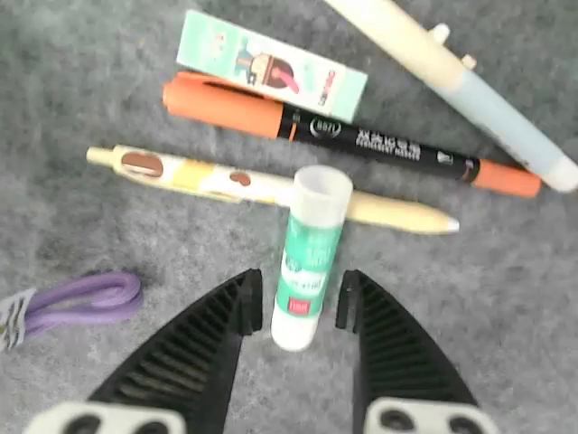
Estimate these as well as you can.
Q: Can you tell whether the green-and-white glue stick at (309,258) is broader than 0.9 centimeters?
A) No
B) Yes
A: B
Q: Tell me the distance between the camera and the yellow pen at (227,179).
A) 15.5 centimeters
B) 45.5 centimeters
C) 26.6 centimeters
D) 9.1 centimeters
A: A
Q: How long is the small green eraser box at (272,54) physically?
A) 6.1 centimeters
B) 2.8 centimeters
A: A
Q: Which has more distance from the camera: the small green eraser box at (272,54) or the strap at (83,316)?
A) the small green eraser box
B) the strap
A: B
